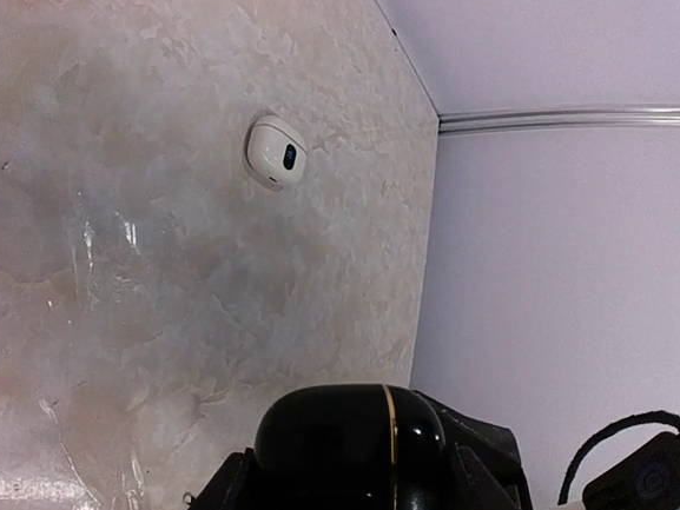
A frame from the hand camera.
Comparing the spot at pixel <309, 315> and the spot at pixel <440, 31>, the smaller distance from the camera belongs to the spot at pixel <309, 315>.
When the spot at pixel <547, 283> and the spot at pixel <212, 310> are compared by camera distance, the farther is the spot at pixel <547, 283>.
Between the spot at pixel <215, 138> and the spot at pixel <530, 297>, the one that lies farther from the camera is the spot at pixel <530, 297>.
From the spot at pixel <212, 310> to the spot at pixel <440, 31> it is 52.6 cm.
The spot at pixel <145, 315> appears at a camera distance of 21.2 cm.
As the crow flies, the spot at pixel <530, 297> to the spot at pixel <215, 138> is 53.7 cm.
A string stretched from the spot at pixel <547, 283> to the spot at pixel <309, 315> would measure 43.1 cm.
